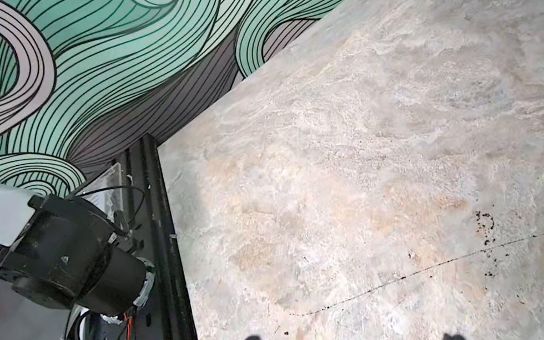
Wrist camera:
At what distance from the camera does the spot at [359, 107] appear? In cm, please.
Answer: around 47.7 centimetres
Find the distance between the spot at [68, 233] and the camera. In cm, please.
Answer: around 40.3 centimetres
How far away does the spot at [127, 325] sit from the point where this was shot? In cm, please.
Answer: around 46.5 centimetres
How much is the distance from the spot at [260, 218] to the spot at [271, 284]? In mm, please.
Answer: around 85 millimetres
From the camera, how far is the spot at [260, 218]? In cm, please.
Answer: around 46.6 centimetres
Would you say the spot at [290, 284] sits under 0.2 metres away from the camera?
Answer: no
